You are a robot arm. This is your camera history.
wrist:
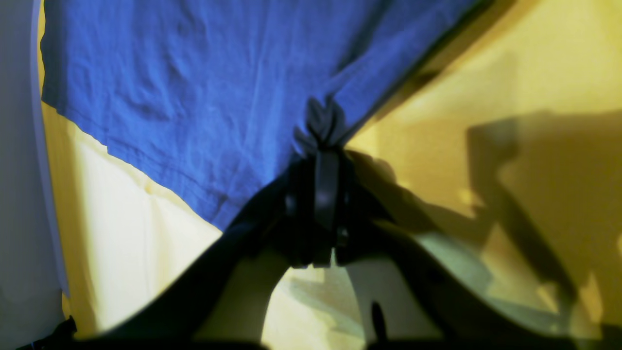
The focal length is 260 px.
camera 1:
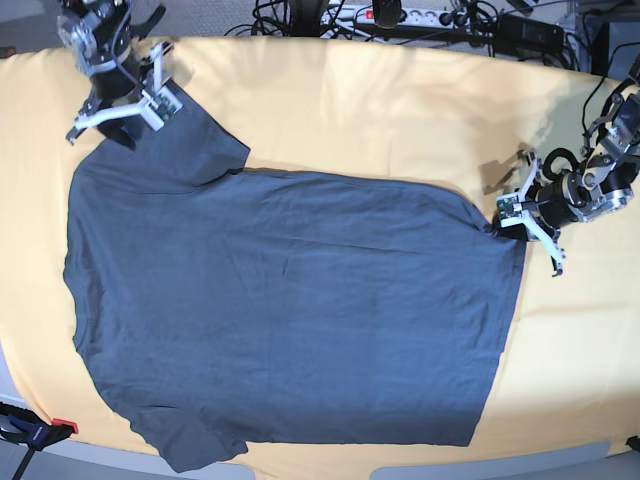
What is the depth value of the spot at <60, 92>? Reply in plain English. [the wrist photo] Depth: 0.219 meters.
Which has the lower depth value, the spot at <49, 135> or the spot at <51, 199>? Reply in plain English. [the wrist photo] It looks like the spot at <49, 135> is nearer.
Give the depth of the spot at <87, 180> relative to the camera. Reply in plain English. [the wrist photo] About 0.237 meters from the camera.
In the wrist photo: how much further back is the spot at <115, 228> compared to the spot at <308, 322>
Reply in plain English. Just about 0.101 meters.
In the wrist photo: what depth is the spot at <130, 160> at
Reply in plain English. The spot at <130, 160> sits about 0.182 meters away.
